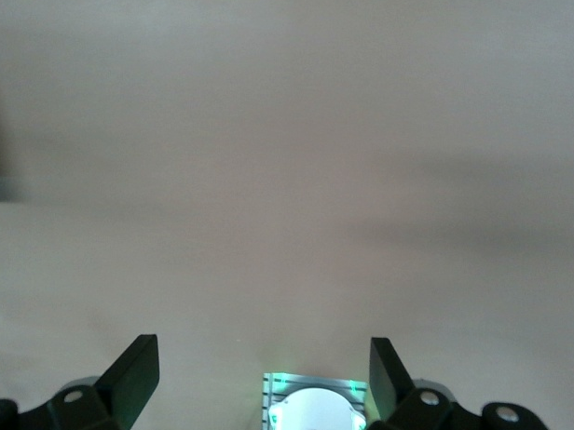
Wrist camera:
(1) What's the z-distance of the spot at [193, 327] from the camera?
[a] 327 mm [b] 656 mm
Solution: [b]
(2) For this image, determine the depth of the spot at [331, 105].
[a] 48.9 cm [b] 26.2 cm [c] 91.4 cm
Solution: [a]
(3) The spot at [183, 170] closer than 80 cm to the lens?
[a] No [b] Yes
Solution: [b]
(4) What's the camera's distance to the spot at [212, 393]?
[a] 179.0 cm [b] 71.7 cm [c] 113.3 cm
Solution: [b]
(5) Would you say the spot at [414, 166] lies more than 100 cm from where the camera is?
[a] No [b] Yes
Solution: [a]
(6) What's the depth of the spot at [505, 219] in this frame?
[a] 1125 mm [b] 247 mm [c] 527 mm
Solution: [c]
